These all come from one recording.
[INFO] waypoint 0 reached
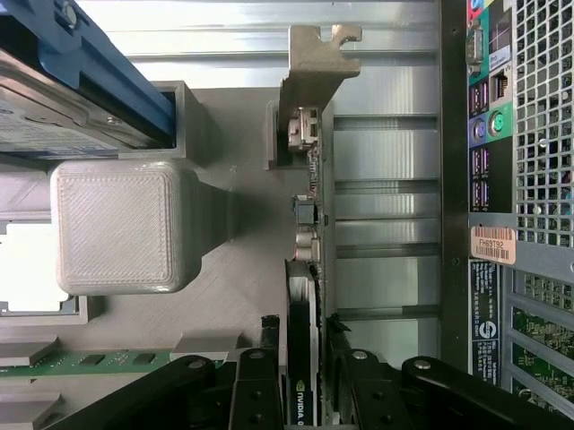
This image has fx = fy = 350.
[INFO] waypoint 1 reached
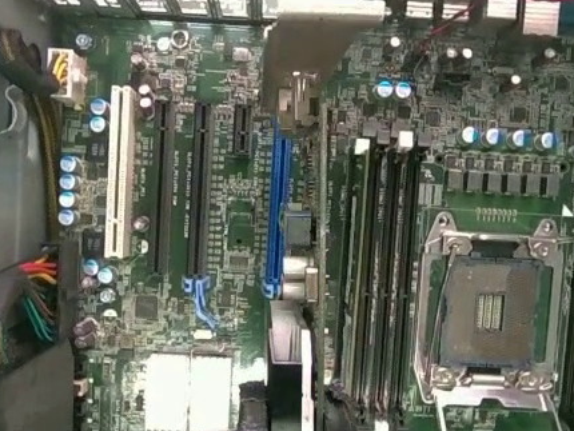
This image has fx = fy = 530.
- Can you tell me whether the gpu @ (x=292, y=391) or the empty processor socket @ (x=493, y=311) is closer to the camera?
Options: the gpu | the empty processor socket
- the gpu
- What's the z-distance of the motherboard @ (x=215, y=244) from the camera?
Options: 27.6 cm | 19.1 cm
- 27.6 cm
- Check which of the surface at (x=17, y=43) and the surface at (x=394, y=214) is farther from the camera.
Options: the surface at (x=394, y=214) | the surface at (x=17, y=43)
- the surface at (x=394, y=214)
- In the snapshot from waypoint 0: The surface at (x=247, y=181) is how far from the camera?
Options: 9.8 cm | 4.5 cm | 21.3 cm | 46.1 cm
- 21.3 cm
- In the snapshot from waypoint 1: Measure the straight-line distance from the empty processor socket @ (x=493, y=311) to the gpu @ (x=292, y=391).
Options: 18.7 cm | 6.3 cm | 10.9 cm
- 18.7 cm
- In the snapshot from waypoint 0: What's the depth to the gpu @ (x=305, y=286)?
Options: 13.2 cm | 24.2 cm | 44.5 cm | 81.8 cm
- 13.2 cm
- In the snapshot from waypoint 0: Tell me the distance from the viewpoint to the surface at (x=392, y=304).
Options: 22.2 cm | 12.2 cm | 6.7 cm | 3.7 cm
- 22.2 cm
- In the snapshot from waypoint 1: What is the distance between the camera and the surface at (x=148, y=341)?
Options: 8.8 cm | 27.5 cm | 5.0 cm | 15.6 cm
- 27.5 cm
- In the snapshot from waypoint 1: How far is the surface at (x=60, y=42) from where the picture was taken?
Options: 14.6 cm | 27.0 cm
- 27.0 cm
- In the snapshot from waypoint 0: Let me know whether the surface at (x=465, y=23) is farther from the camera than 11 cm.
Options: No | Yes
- Yes
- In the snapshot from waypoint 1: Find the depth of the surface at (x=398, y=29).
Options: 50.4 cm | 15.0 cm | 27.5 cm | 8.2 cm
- 27.5 cm
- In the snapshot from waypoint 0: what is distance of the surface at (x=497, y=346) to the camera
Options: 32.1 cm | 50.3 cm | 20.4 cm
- 20.4 cm
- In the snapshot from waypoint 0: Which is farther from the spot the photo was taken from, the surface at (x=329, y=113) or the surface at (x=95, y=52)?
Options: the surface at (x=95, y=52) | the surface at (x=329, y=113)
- the surface at (x=329, y=113)
